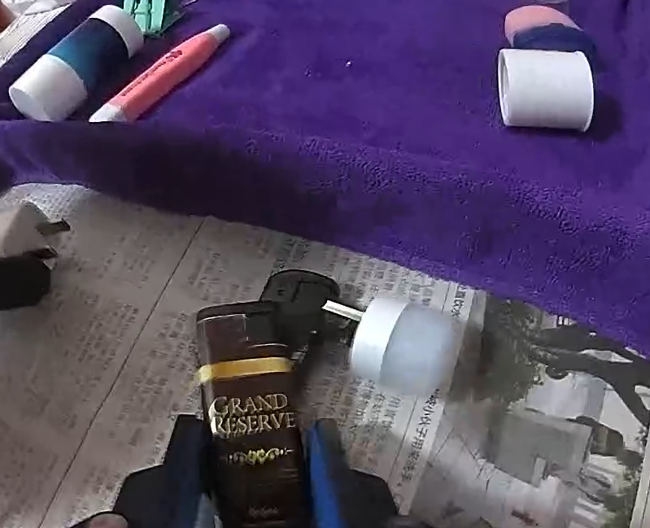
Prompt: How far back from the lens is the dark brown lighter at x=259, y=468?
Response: 10.5 cm

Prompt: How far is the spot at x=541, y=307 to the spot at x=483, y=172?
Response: 4.5 cm

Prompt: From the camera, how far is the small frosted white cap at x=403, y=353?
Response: 11.5 cm

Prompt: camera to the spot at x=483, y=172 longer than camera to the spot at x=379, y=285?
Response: no

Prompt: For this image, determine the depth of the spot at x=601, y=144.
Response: 16.2 cm

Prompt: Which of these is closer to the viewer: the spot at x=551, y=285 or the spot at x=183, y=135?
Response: the spot at x=551, y=285

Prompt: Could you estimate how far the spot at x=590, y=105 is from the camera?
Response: 14.9 cm

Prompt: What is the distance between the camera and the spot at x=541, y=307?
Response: 13.6 cm

